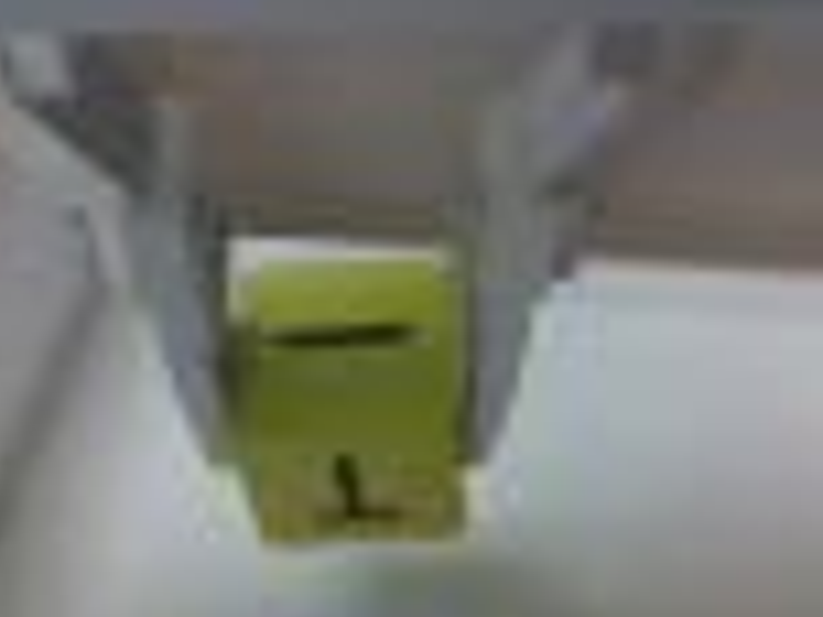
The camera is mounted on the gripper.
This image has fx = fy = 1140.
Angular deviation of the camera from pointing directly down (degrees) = 43°
